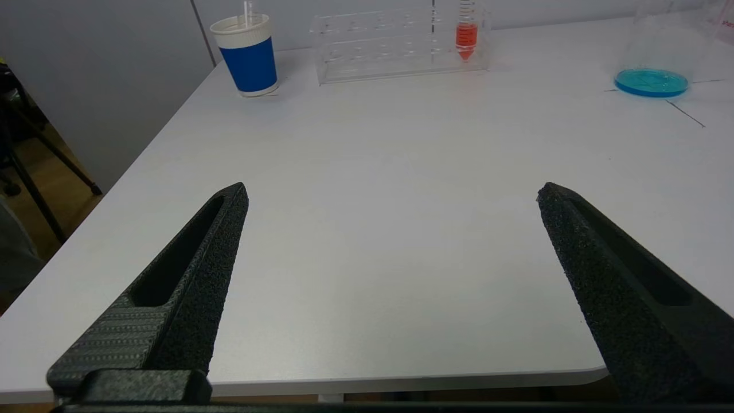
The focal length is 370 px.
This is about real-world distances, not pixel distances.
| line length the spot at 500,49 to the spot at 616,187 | 34.9 centimeters |
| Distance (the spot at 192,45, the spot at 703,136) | 76.2 centimeters |
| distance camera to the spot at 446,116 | 42.8 centimeters |
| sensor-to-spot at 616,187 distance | 30.8 centimeters |
